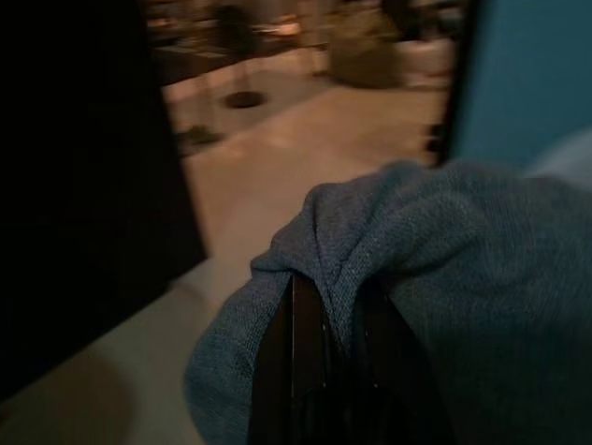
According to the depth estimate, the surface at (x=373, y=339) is 3.0 inches from the camera.
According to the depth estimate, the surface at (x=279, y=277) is 4.0 inches from the camera.
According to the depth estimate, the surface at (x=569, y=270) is 3.6 inches from the camera.
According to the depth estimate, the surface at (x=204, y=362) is 4.3 inches from the camera.
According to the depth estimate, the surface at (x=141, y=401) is 35.4 inches from the camera.
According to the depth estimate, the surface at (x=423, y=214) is 3.7 inches from the camera.
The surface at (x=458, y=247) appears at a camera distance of 3.6 inches.
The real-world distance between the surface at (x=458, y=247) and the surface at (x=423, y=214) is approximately 0.5 inches.
